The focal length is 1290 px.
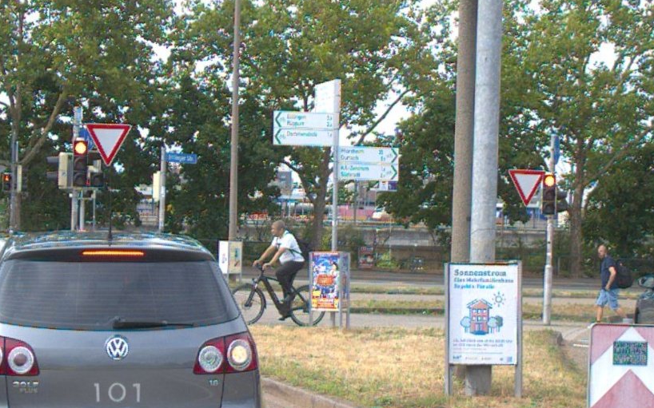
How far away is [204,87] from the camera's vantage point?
5094cm

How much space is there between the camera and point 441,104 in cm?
5161

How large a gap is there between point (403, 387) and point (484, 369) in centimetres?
264

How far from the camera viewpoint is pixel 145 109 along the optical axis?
151 feet

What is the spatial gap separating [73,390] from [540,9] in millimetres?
53711

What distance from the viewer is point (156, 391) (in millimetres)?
6588

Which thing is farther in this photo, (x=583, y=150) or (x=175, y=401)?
(x=583, y=150)

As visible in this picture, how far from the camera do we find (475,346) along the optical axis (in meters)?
11.6

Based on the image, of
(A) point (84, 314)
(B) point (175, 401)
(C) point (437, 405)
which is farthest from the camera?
(C) point (437, 405)

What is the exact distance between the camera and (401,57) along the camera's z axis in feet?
159

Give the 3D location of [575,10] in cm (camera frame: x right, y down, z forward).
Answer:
(1000, -744, 5359)

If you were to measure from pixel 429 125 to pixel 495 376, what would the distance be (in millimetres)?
38991

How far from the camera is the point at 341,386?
11.9 meters

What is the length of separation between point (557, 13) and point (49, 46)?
2251 cm

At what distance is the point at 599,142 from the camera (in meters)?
60.6

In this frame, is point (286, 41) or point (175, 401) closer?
point (175, 401)

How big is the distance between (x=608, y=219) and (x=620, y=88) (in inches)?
278

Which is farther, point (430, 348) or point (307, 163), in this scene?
point (307, 163)

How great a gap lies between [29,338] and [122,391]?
56 centimetres

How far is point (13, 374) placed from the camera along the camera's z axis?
6.47 m

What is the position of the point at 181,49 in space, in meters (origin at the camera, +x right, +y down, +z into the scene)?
(-5.47, -5.52, 48.22)

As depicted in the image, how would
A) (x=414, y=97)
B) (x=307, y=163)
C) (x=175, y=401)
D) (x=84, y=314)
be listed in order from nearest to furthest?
(x=175, y=401) < (x=84, y=314) < (x=307, y=163) < (x=414, y=97)

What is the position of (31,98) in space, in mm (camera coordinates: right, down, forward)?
(-9924, -3388, 42913)
